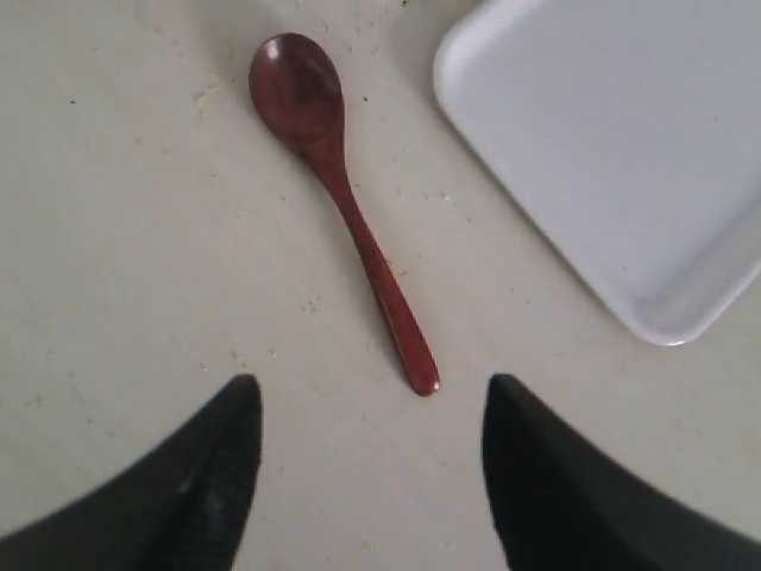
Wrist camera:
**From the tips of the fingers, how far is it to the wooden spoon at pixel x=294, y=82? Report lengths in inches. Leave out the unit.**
7.7

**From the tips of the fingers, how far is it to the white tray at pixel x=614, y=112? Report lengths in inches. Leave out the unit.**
10.2

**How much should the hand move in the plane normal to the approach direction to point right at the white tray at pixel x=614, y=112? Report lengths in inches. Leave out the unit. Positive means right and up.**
5.1, 1.4

